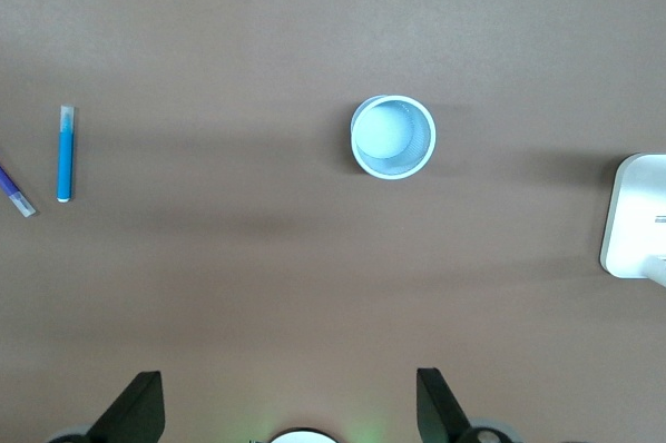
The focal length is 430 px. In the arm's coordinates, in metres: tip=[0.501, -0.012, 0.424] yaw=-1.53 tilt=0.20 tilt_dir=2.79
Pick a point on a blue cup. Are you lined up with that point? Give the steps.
Blue cup: at (394, 136)
Going straight down, the gripper lands at: (332, 170)
Error right in the image ≈ 0.079 m
Error up in the image ≈ 0.045 m
Image right, in the arm's axes = (cos(yaw), sin(yaw)) = (cos(-1.53), sin(-1.53)) = (0.041, -0.999)
Image up, in the arm's axes = (-sin(yaw), cos(yaw)) = (0.999, 0.041)
Move = error right × image right + error up × image up = 0.079 × (0.041, -0.999) + 0.045 × (0.999, 0.041) = (0.048, -0.077) m
New position = tip + move = (0.501, -0.012) + (0.048, -0.077) = (0.549, -0.089) m
Distance to move = √(0.048² + (-0.077)²) = 0.091 m
Lined up (within 0.02 m)? 0.091 ≥ 0.02, so no
